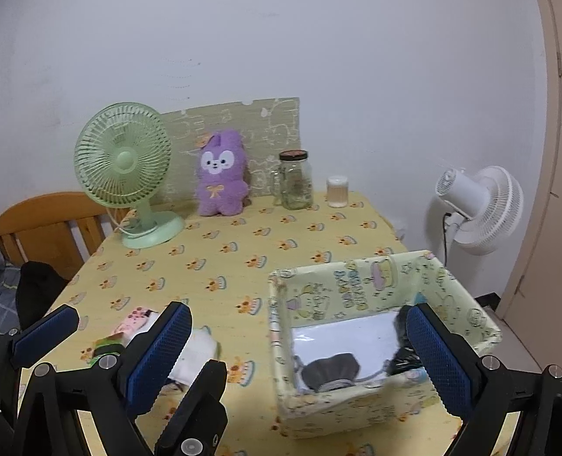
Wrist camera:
distance camera the fabric bin at (381, 405)
Answer: Maybe 17.1 centimeters.
Can you tell how far the surface at (104, 66) is from the camera?
Answer: 57.0 centimeters or so.
Which is nearer to us in this shot, the surface at (177, 392) or the surface at (270, 204)?
Answer: Should be the surface at (177, 392).
Would you say the surface at (243, 45) sits under 100 centimeters away from the camera? Yes or no?
Answer: Yes.
In this image, which is closer: the surface at (159, 375) or the surface at (369, 184)?
Answer: The surface at (159, 375) is the nearer one.
how far is the surface at (177, 392) from the fabric bin at (381, 405) in real life
Answer: Best guess: 22.1 centimeters.
